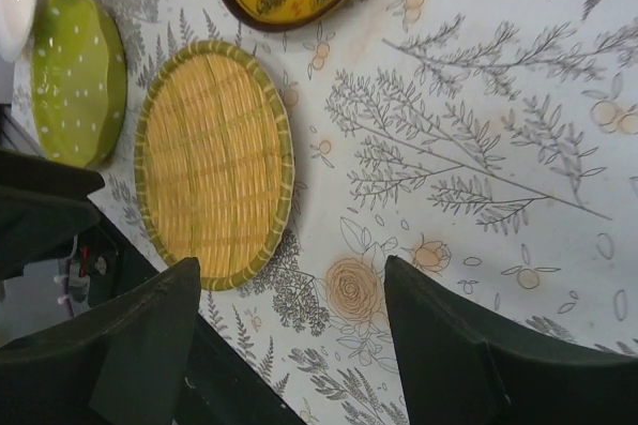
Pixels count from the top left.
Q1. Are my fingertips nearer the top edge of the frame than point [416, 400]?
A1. Yes.

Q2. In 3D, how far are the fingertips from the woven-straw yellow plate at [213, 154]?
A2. 0.187 metres.

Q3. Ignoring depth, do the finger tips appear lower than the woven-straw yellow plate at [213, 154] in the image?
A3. Yes.

